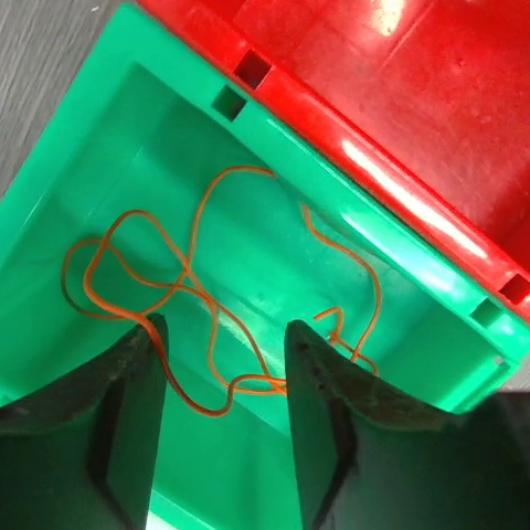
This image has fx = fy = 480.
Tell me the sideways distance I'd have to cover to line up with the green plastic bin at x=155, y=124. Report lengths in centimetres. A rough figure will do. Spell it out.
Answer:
Left: three centimetres
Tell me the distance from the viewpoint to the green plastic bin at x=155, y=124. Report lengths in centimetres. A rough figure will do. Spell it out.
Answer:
Nineteen centimetres
